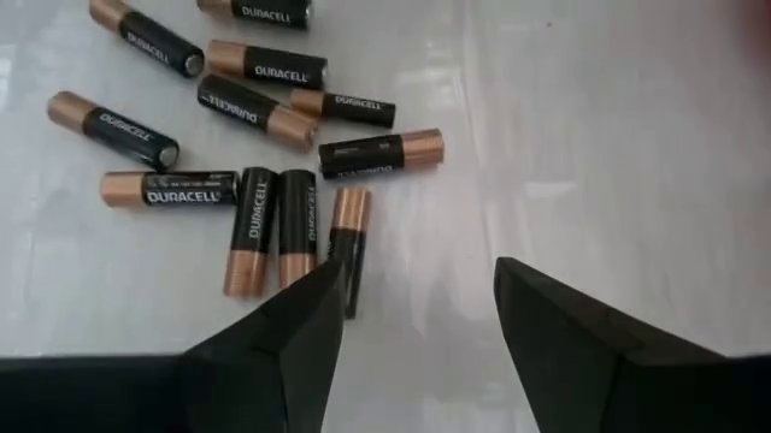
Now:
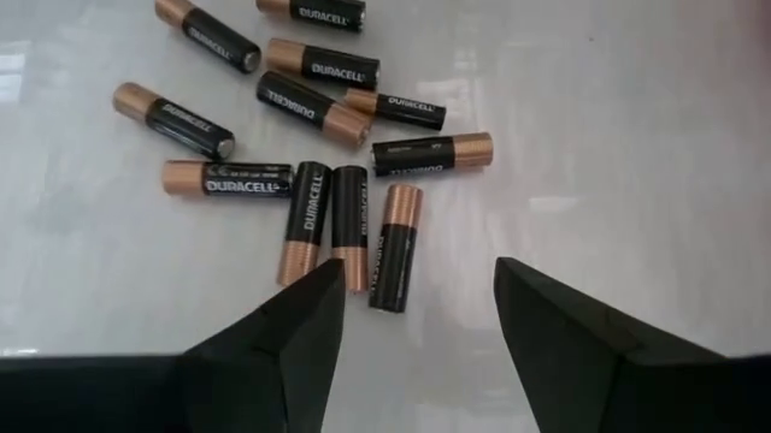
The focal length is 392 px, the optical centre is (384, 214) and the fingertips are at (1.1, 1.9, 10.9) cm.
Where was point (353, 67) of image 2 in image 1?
[297, 68]
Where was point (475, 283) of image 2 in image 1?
[425, 287]
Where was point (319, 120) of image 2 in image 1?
[263, 124]
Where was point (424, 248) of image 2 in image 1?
[376, 251]
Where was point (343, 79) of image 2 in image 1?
[288, 81]
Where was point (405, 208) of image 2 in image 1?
[353, 212]
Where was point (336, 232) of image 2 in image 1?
[284, 239]
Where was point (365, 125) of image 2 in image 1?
[312, 127]
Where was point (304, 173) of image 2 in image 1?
[248, 180]
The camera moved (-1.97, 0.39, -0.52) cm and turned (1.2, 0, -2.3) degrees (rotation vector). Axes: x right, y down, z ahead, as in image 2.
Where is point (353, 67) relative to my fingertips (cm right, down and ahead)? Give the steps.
Same point in image 1: (297, 68)
Lens distortion: small
Corrected for the turn = (297, 68) rotated by (-1.2, 0, 2.3) degrees = (303, 74)
Disparity in x = 303 − 353 = -50 px
Pixels from centre = 303 − 384 = -81 px
Depth = (focal length × move right − pixels from centre × move ahead) ÷ disparity = (392 × (-1.97) − (-81) × (-0.52)) ÷ (-50) = (-772.24 − 42.12) ÷ (-50) = -814.36 ÷ (-50) = 16.3 cm
Right of the camera = (x − centre x) × depth ÷ focal length = (353 − 384) × 16.3 ÷ 392 = -1.3 cm
Down from the camera = (y − centre y) × depth ÷ focal length = (67 − 214) × 16.3 ÷ 392 = -6.1 cm
From the fingertips = (right, down, depth) − fingertips = (-1.3, -6.1, 16.3) − (1.1, 1.9, 10.9) = (-2.4, -8.0, 5.4) cm
Between the fingers? no
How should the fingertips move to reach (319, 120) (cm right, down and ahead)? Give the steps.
Same point in image 1: (263, 124)
Lens distortion: small
Corrected for the turn = (263, 124) rotated by (-1.2, 0, 2.3) degrees = (267, 128)
Disparity in x = 267 − 319 = -52 px
Pixels from centre = 267 − 384 = -117 px
Depth = (focal length × move right − pixels from centre × move ahead) ÷ disparity = (392 × (-1.97) − (-117) × (-0.52)) ÷ (-52) = (-772.24 − 60.84) ÷ (-52) = -833.08 ÷ (-52) = 16.0 cm
Right of the camera = (x − centre x) × depth ÷ focal length = (319 − 384) × 16.0 ÷ 392 = -2.7 cm
Down from the camera = (y − centre y) × depth ÷ focal length = (120 − 214) × 16.0 ÷ 392 = -3.8 cm
From the fingertips = (right, down, depth) − fingertips = (-2.7, -3.8, 16.0) − (1.1, 1.9, 10.9) = (-3.8, -5.7, 5.1) cm
Between the fingers? no
